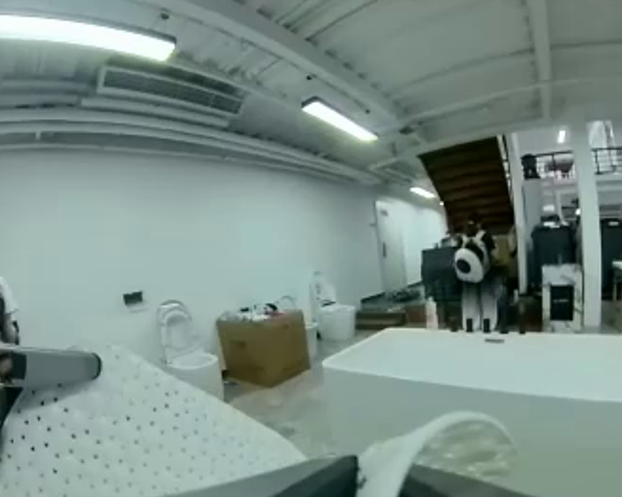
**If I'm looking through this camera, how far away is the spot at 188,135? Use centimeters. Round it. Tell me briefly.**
From the lens, the spot at 188,135 is about 286 cm away.

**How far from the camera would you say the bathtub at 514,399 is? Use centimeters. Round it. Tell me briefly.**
The camera is separated from the bathtub at 514,399 by 72 cm.

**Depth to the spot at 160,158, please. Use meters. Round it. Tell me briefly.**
The spot at 160,158 has a depth from the camera of 2.98 m.

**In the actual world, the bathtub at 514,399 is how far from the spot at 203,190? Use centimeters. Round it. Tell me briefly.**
The bathtub at 514,399 and the spot at 203,190 sit about 341 cm from each other.

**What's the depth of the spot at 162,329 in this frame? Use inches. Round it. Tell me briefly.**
The z-distance from the camera to the spot at 162,329 is 99 in.

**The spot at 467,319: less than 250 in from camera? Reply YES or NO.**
YES.

